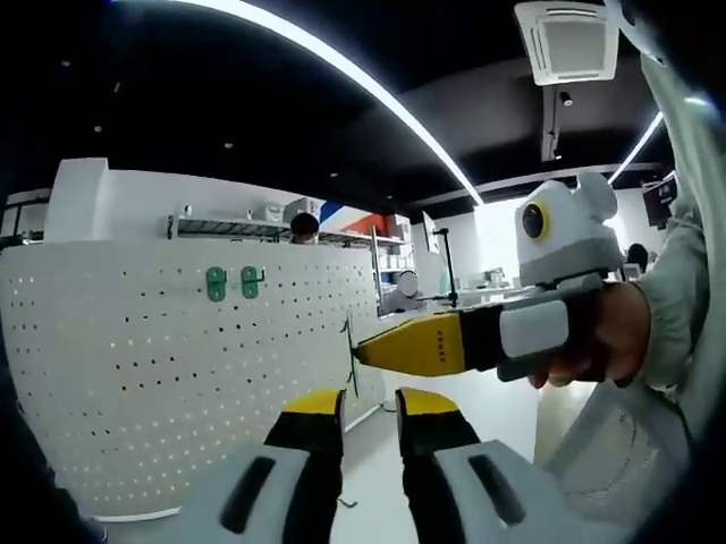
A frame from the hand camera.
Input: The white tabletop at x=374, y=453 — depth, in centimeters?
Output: roughly 33.3 cm
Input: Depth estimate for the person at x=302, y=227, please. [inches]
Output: roughly 67.4 in
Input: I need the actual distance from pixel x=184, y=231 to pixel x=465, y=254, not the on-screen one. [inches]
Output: roughly 213.7 in
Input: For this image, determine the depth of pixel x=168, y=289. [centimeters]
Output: roughly 20.8 cm
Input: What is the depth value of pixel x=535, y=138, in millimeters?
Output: roughly 2643 mm
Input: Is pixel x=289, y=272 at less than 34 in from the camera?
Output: yes
